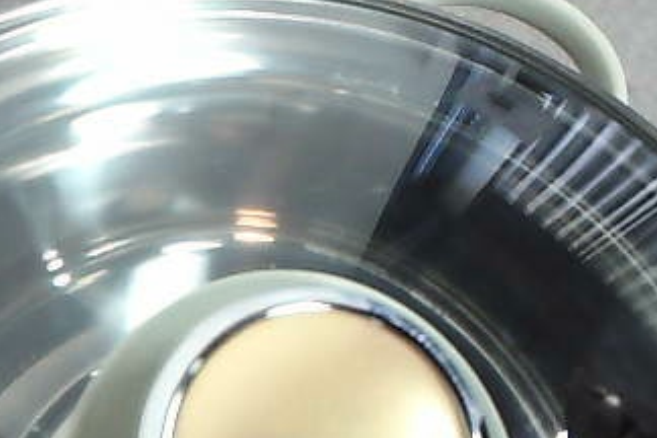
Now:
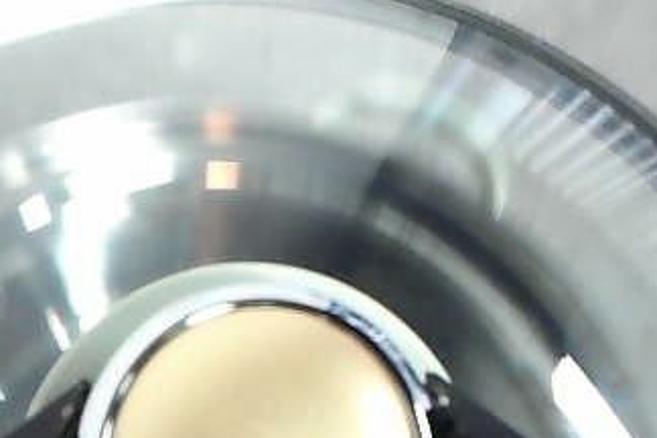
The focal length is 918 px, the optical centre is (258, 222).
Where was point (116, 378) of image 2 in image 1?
moved
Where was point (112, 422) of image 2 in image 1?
moved
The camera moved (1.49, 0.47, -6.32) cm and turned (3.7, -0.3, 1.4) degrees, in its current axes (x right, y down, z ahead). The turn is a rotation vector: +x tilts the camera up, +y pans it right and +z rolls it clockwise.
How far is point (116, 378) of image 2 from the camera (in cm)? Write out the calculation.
Same point in image 1: it moved, so can't triangulate
Estimated depth ≈ 10.9 cm
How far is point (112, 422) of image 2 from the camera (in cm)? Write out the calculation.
Same point in image 1: it moved, so can't triangulate
Estimated depth ≈ 10.7 cm
